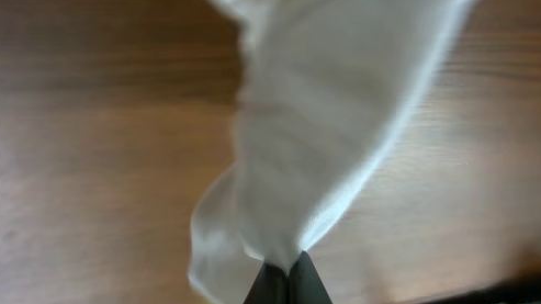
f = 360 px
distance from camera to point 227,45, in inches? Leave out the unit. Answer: 7.8
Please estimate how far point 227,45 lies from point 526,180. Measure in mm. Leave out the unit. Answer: 329
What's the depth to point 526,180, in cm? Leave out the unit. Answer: 34.3
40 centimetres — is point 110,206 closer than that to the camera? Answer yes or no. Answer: yes
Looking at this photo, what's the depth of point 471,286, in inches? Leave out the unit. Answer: 18.0
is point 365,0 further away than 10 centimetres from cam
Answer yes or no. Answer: yes
